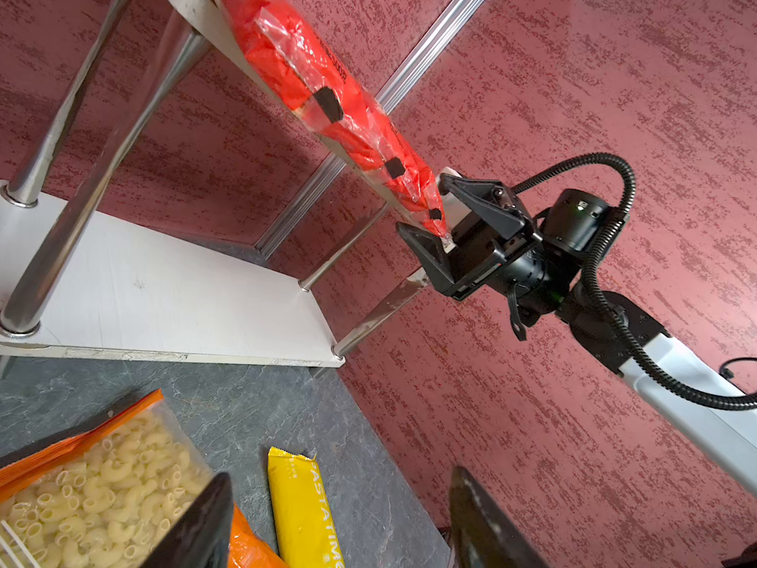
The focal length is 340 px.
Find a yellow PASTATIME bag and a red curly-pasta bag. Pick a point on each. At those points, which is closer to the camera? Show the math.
Yellow PASTATIME bag: pixel (302, 511), depth: about 42.3 cm
Red curly-pasta bag: pixel (285, 50), depth: about 14.7 cm
Compare the depths: 14.7 < 42.3
Answer: red curly-pasta bag
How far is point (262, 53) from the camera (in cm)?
14.7
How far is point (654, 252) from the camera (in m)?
0.563
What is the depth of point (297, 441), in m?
0.529
